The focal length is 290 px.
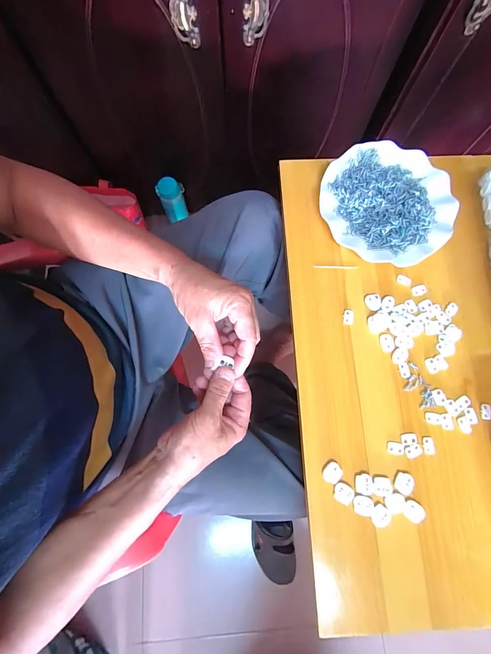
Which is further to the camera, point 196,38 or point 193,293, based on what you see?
point 196,38

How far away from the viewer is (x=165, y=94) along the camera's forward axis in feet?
1.882

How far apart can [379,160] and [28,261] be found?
52.6cm

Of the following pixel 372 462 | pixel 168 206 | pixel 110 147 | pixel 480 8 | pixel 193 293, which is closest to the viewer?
pixel 193 293

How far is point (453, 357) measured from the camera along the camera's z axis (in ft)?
1.213

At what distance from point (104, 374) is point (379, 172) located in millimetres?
464

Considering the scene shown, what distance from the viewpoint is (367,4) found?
486mm

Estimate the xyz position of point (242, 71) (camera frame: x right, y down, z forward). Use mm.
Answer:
(-6, -483, 539)

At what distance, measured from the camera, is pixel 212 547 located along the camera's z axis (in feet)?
3.132

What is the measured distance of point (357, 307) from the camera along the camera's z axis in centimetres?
38.4

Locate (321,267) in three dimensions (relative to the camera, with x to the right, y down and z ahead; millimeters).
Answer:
(106, -83, 397)

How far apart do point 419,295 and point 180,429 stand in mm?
350

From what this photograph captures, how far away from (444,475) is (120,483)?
367 mm

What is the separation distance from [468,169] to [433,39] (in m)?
0.266

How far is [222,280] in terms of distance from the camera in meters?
0.311

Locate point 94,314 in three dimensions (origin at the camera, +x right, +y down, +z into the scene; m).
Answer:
(-0.216, -0.018, 0.409)

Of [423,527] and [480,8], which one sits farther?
[480,8]

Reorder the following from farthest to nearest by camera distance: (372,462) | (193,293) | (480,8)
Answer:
1. (480,8)
2. (372,462)
3. (193,293)

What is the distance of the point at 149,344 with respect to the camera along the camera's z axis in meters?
0.450

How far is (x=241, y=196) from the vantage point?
462 mm

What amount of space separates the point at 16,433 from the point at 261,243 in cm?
38.2

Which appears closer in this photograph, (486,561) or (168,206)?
(486,561)

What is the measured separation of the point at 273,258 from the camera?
48.3cm
